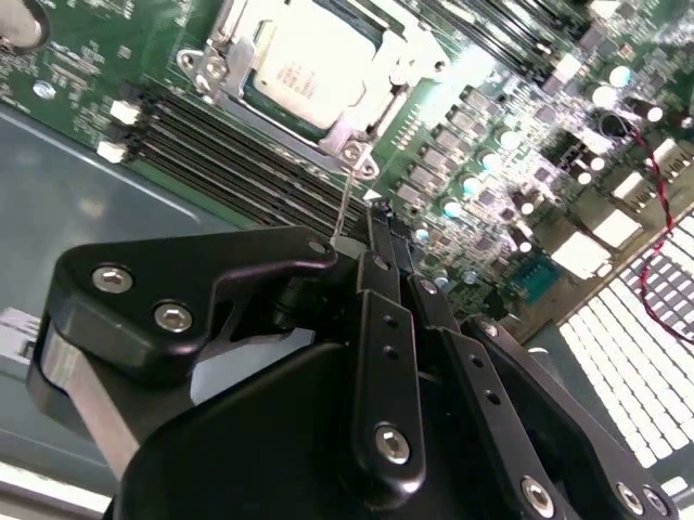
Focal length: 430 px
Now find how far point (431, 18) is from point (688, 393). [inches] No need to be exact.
7 in.
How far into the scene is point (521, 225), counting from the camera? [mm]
223 mm.
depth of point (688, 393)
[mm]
147 mm.
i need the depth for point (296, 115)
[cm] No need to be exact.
19 cm.
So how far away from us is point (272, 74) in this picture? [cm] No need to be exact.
18 cm.
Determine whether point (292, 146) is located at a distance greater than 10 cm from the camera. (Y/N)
Y.
